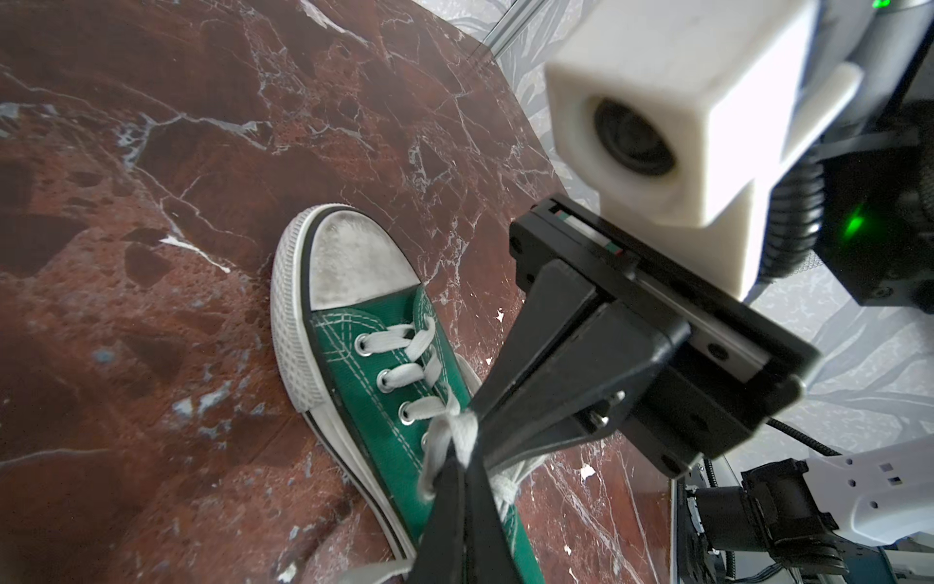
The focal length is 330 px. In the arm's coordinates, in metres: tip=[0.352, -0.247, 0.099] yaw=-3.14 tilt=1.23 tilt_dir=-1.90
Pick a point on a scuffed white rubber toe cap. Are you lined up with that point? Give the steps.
Scuffed white rubber toe cap: at (353, 264)
Spot straight below the gripper: (324, 507)
Offset right in the picture ≈ -0.028 m, after correcting for the viewing angle (in raw pixels, the point is right of the landing spot)
Offset up in the picture ≈ 0.089 m
Picture right, in the arm's axes = (cos(yaw), sin(yaw)) = (cos(-3.14), sin(-3.14)) = (-1.000, -0.002)
Picture up, in the arm's axes = (-sin(yaw), cos(yaw)) = (0.002, -1.000)
Move = offset right · picture right + offset up · picture up = -0.028 · (-1.000, -0.002) + 0.089 · (0.002, -1.000) = (0.028, -0.089) m
Target = tip + move = (0.352, -0.247) + (0.028, -0.089) = (0.380, -0.336) m
Distance to move = √(0.028² + (-0.089)²) = 0.093 m
Lined up (within 0.02 m)? 0.093 ≥ 0.02, so no
